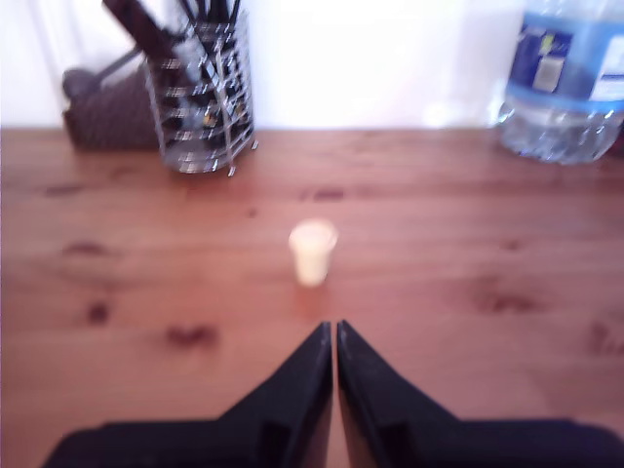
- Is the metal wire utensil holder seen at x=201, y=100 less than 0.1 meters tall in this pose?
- nope
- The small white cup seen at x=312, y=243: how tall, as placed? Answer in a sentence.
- The small white cup seen at x=312, y=243 rises 0.043 meters from the work surface.
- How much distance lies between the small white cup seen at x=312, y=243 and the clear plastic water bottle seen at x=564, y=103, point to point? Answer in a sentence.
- distance from the small white cup seen at x=312, y=243 to the clear plastic water bottle seen at x=564, y=103 is roughly 0.403 meters
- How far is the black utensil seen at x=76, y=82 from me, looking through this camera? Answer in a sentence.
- Looking through the camera, the black utensil seen at x=76, y=82 is about 0.539 meters away.
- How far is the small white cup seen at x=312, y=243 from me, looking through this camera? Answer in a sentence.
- The estimated depth of the small white cup seen at x=312, y=243 from the camera is 0.332 meters.
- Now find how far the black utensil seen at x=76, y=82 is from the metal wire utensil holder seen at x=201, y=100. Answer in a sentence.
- Between the metal wire utensil holder seen at x=201, y=100 and the black utensil seen at x=76, y=82, the distance is 0.183 meters.
